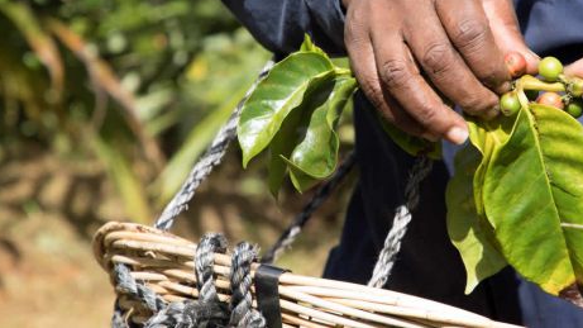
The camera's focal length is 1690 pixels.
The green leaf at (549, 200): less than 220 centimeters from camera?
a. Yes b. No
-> a.
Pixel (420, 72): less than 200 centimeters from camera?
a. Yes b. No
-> a.
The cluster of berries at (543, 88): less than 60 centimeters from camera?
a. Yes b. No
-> b.
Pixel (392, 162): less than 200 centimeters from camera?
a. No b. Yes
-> b.
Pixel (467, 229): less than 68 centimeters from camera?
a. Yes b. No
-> b.
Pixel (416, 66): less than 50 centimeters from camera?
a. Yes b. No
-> b.
